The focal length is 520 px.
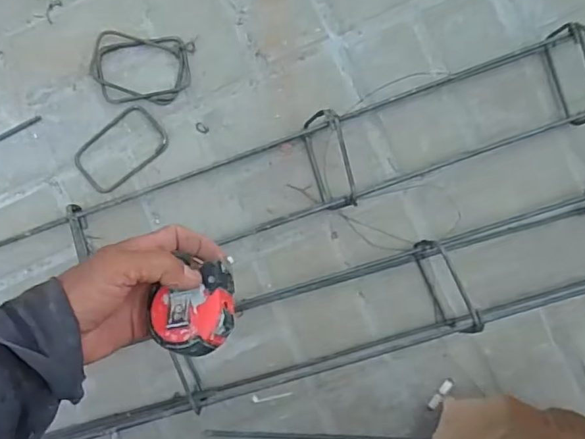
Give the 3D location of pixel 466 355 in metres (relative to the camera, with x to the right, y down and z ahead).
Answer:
(0.222, 0.181, 0.736)

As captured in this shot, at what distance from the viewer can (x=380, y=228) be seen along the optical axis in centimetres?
73.3

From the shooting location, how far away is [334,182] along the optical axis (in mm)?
726

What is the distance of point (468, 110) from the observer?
0.755m

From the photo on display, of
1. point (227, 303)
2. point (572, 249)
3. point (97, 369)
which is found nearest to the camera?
point (227, 303)

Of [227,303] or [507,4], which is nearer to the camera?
[227,303]

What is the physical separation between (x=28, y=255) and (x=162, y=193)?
0.682ft

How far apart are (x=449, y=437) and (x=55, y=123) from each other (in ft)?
2.175

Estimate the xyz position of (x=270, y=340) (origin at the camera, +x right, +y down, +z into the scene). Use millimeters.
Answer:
(-32, 165, 709)

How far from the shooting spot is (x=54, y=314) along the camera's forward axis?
33.7 centimetres

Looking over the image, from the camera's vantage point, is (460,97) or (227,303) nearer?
(227,303)

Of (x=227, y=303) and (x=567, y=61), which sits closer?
(x=227, y=303)

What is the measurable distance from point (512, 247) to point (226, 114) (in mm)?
418

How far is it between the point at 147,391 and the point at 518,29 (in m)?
0.691

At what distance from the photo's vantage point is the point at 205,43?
717 mm

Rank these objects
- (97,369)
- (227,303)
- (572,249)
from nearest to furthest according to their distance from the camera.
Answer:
(227,303) < (97,369) < (572,249)

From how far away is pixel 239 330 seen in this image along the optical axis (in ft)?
2.310

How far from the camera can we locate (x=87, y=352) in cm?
36.8

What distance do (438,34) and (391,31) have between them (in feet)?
0.202

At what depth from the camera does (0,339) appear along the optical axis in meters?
0.316

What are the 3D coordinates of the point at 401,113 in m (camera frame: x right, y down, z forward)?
(0.138, -0.139, 0.743)

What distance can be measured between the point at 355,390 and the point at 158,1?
0.598 metres

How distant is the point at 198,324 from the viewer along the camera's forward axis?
1.261 feet
